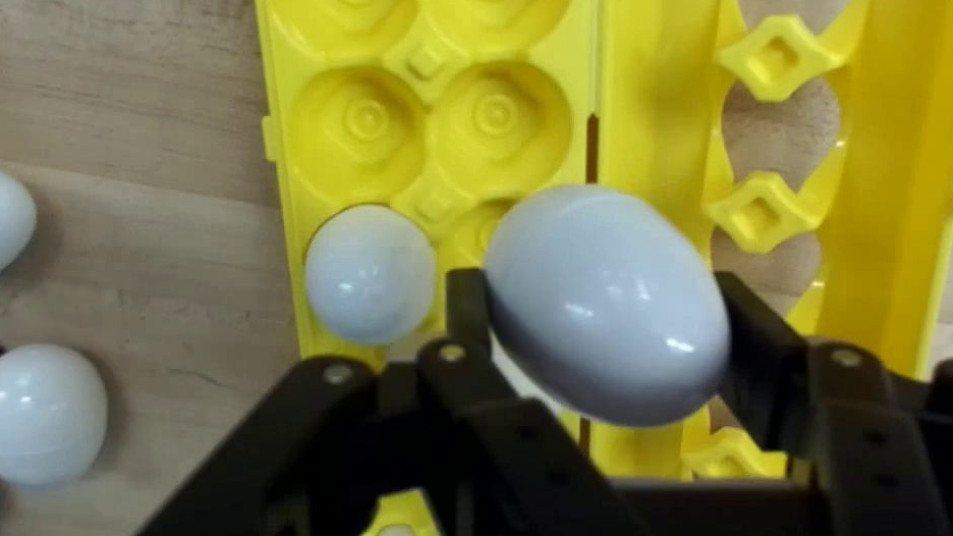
**Wider than 0.08 m? I mean the white egg. (yes/no)**
no

**Let me know the depth of the holder. In meters, please.**
0.233 m

**What distance separates the white egg from the camera (meters)?**
0.144 m

